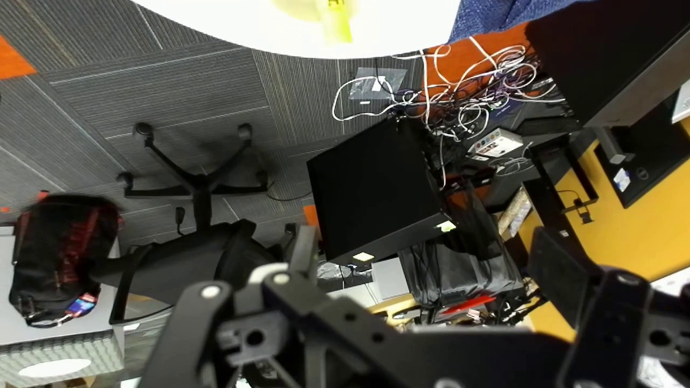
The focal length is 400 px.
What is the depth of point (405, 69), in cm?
153.0
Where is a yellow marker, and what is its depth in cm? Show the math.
Position in the image: (336, 31)
Edge pixels: (321, 22), (349, 19)
Apparent size = √((349 - 321)² + (22 - 19)²) = 28 px
Real size ≈ 1.7 cm
Depth = focal length × real size / apparent size = 400 × 1.7 / 28 = 24.3 cm
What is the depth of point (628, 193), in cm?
192.1
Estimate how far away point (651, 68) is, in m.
1.078
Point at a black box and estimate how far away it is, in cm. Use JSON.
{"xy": [381, 212], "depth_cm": 162.6}
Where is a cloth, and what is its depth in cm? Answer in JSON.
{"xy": [485, 16], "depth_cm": 37.3}
